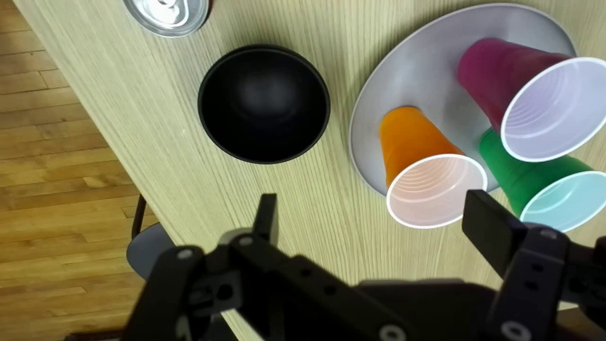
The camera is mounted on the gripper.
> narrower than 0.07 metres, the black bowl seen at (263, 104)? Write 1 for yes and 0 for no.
0
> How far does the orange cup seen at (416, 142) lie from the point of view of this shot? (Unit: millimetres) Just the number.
324
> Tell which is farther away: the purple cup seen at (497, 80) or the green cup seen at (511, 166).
green cup
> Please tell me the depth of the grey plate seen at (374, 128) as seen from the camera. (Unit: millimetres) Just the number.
411
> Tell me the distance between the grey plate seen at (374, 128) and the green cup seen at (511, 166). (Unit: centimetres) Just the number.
15.4
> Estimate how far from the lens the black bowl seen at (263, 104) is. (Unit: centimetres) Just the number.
36.8
